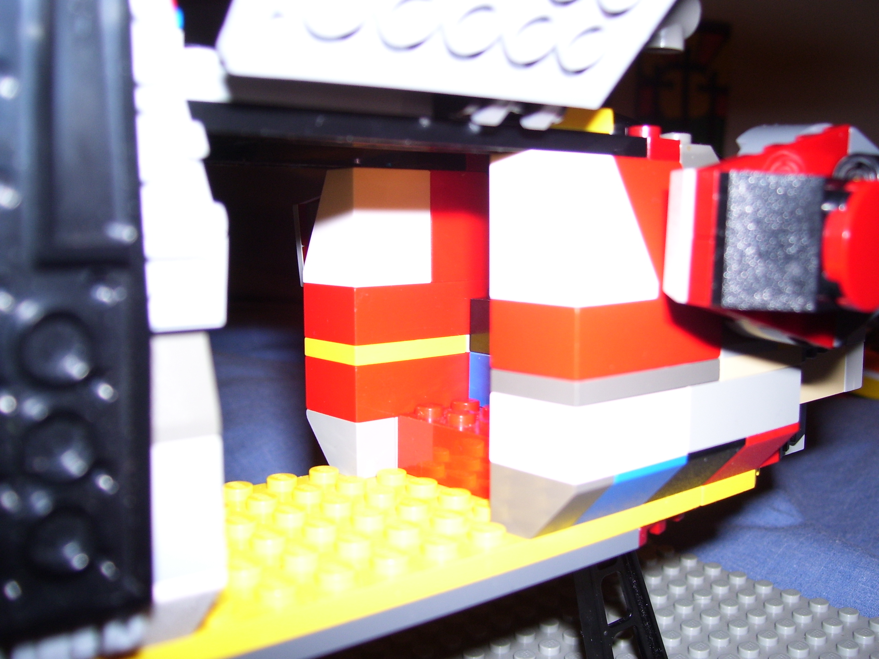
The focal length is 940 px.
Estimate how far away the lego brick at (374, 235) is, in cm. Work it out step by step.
Edge pixels: (311, 232), (431, 232)
Physical size ~ 2.1 cm
Size in the image = 431 - 311 = 120 px
Distance = focal length * physical size / size in the image = 940 * 2.1 / 120 = 16.4 cm
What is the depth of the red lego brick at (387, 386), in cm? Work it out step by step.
Edge pixels: (305, 390), (468, 385)
Physical size ~ 2.9 cm
Size in the image = sqrt((468 - 305)**2 + (390 - 385)**2) = 163 px
Distance = focal length * physical size / size in the image = 940 * 2.9 / 163 = 16.7 cm
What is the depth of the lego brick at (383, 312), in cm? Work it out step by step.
Edge pixels: (304, 293), (484, 289)
Physical size ~ 3.3 cm
Size in the image = sqrt((484 - 304)**2 + (293 - 289)**2) = 180 px
Distance = focal length * physical size / size in the image = 940 * 3.3 / 180 = 17.2 cm
